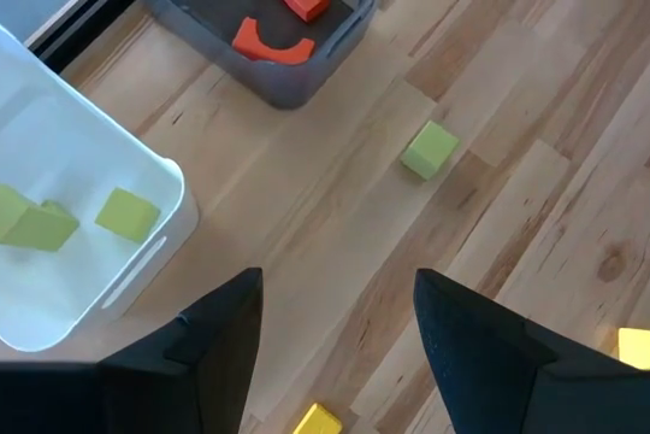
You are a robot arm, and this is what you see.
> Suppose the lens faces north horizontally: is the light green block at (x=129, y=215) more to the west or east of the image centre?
west
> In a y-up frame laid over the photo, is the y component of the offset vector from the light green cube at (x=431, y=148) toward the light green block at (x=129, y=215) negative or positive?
negative
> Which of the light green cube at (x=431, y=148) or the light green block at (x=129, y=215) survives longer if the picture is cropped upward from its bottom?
the light green cube
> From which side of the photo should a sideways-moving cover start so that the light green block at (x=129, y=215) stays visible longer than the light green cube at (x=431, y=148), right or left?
right
